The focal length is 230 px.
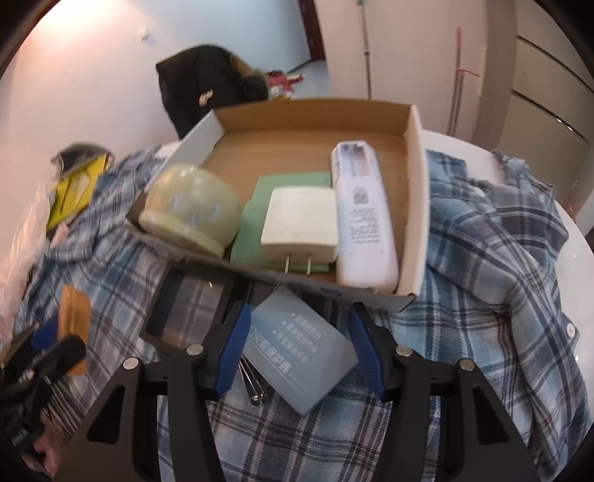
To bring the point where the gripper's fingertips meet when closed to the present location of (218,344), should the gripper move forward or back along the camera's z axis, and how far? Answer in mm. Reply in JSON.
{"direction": "back", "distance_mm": 49}

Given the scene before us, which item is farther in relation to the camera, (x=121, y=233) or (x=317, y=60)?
(x=317, y=60)

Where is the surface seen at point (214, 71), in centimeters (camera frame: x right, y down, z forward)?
(-44.6, -96.7, 91.1)

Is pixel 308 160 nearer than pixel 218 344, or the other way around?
pixel 218 344

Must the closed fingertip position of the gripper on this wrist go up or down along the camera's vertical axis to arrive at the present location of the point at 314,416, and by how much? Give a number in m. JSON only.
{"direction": "down", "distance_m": 0.060}

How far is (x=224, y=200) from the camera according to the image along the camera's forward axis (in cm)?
14.0

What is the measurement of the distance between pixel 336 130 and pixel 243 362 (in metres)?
0.23

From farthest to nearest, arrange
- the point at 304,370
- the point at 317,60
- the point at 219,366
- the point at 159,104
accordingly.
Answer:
the point at 317,60
the point at 159,104
the point at 304,370
the point at 219,366

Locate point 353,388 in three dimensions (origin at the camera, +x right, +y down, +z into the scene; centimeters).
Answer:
(3.3, 8.1, 10.9)

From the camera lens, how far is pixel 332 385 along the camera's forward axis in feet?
0.33

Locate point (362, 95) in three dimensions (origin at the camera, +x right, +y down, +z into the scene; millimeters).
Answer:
(413, -947, 1147)

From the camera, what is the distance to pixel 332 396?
0.359ft

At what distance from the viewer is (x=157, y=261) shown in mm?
183

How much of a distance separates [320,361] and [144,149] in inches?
19.54

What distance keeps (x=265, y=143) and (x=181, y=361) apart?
23.5 cm

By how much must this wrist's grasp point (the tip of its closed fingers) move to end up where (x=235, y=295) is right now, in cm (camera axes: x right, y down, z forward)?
(-4.2, -0.4, 1.9)

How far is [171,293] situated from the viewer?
0.537 feet

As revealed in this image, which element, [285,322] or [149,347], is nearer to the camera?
[285,322]

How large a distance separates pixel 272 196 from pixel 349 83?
1.41 metres

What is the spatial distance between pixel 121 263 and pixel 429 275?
28.9 centimetres

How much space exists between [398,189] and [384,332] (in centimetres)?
12.5

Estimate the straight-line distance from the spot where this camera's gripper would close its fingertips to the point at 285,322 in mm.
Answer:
12

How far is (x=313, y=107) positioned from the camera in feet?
0.68

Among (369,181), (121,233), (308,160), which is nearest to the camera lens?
(369,181)

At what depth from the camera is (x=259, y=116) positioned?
23.7 cm

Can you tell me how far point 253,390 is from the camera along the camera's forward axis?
0.381 feet

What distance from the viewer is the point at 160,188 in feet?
0.40
